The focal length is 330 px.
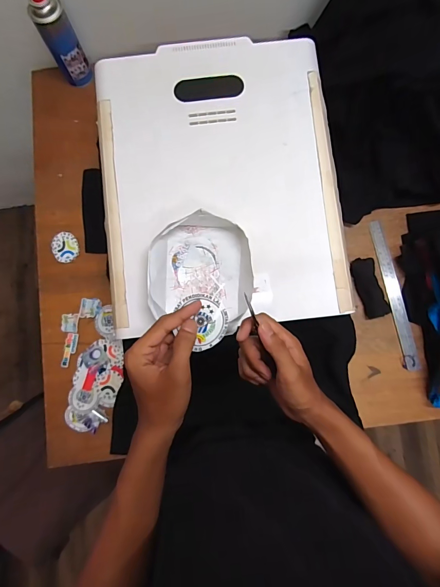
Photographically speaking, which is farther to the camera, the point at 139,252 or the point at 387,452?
the point at 387,452

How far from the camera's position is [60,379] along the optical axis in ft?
2.282

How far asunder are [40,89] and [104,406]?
757 mm

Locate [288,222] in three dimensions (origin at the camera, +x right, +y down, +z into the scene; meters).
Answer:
(0.117, -0.120, 0.567)

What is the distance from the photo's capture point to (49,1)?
0.639 metres

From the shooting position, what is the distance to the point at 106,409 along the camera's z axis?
686 millimetres

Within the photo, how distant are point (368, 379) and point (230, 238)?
42.8cm

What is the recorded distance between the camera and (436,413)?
0.689 m

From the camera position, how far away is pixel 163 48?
0.610 m

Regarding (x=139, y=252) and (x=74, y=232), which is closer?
(x=139, y=252)

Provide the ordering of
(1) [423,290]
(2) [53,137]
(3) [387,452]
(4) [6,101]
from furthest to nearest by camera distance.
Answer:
(4) [6,101] → (3) [387,452] → (2) [53,137] → (1) [423,290]

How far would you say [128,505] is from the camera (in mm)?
345

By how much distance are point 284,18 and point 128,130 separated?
1.522 feet

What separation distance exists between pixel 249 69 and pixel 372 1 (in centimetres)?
22.7

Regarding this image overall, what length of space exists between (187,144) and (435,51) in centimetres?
40.5

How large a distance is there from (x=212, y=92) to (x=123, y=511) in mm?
642

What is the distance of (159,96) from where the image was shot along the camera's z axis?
23.28 inches

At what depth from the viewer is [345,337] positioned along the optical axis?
67.0 cm

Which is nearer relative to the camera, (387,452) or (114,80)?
(114,80)

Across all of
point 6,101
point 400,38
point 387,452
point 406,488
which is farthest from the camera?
point 6,101

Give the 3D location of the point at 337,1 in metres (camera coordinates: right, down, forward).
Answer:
(0.227, -0.565, 0.645)

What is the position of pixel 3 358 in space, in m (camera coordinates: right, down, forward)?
(-1.002, 0.299, 1.544)

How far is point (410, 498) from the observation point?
0.367 m
